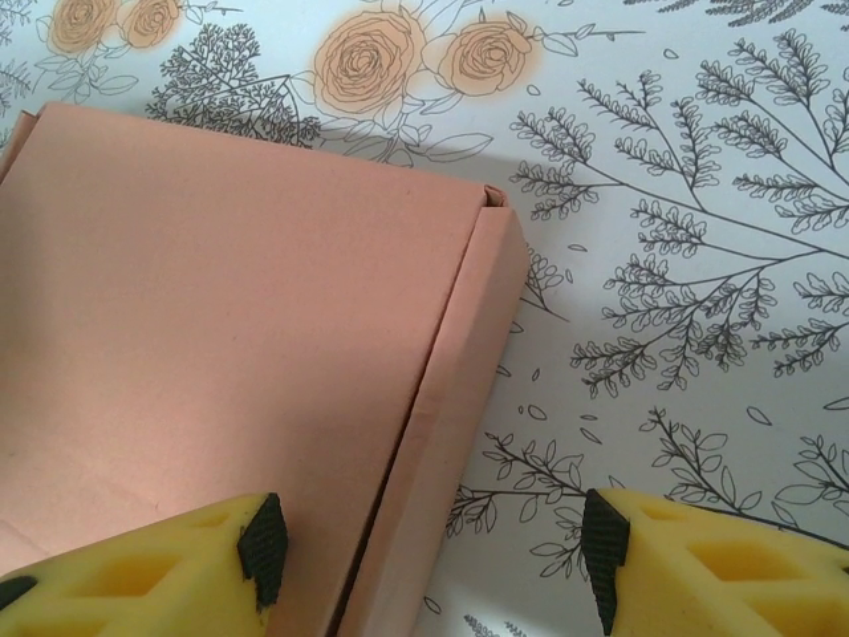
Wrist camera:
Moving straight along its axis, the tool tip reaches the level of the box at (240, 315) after 0.032 meters.
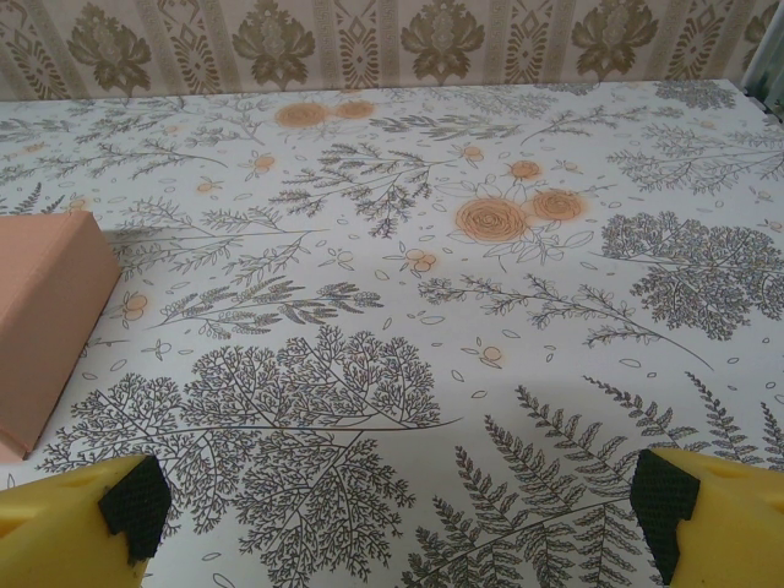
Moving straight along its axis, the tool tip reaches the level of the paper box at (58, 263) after 0.122 meters.
